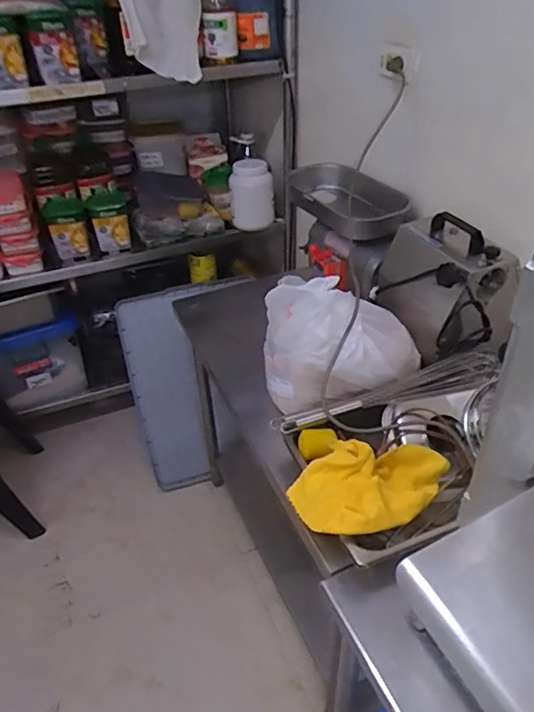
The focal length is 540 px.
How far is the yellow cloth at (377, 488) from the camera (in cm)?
90.4
